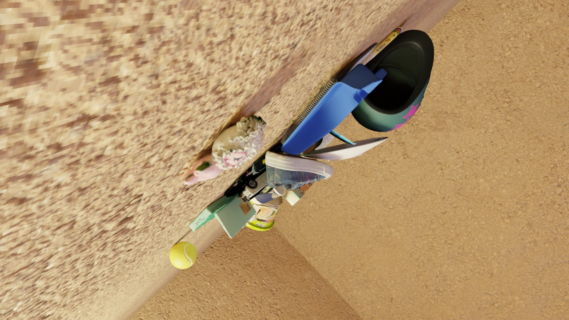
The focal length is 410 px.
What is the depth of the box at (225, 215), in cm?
96.3
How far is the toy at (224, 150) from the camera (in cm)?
45.0
